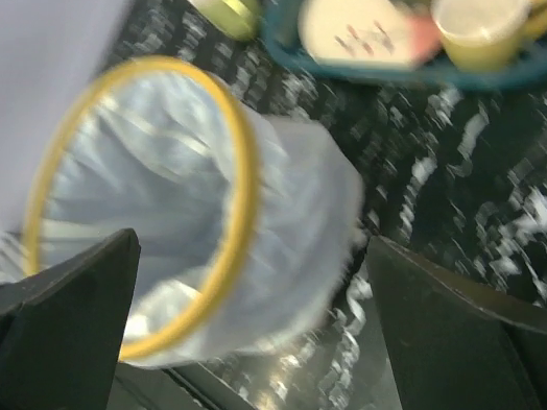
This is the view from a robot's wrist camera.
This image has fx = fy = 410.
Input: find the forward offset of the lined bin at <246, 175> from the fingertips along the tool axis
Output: 4.1 inches
